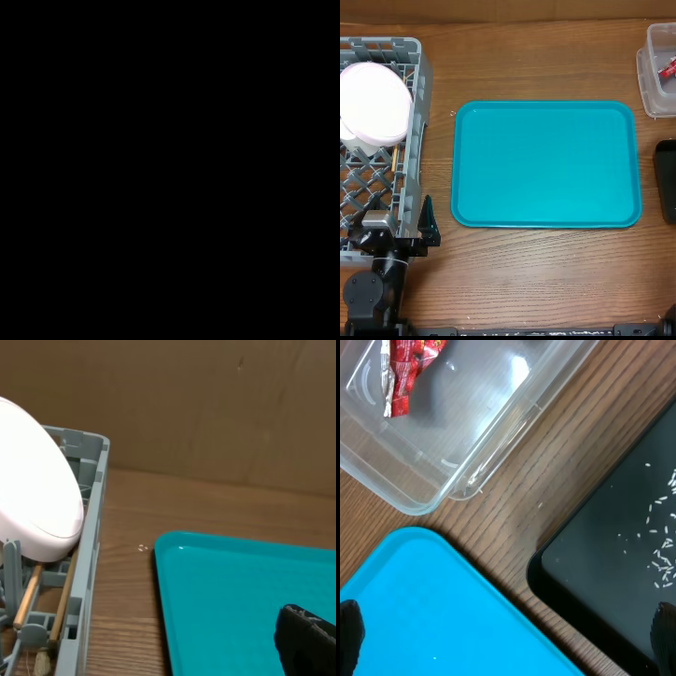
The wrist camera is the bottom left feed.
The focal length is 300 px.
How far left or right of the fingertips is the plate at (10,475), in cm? 10.4 centimeters to the left, more or less.
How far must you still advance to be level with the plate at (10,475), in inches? Around 6.9 inches to go.
